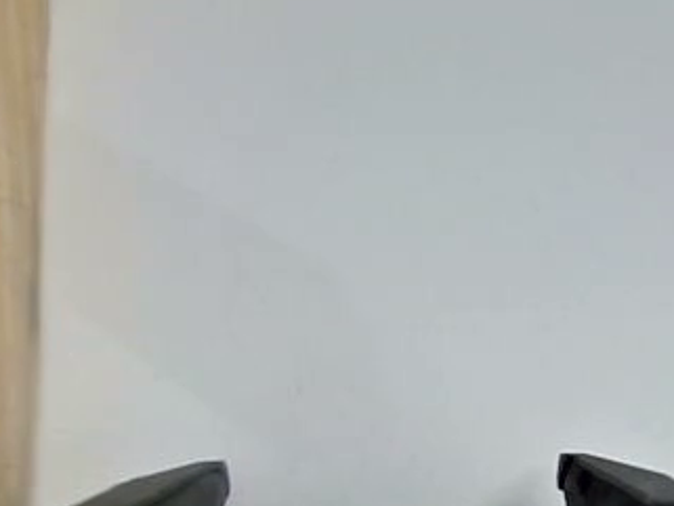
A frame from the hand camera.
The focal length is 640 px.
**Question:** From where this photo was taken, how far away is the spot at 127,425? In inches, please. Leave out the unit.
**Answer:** 4.7

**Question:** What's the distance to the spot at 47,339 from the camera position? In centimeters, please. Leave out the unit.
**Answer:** 13.3

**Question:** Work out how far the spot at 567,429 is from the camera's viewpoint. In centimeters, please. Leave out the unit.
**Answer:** 12.1

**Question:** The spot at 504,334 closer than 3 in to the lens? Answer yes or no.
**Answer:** No

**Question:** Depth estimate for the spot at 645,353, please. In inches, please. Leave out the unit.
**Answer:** 5.3

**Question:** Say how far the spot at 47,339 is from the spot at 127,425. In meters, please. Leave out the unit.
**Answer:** 0.026

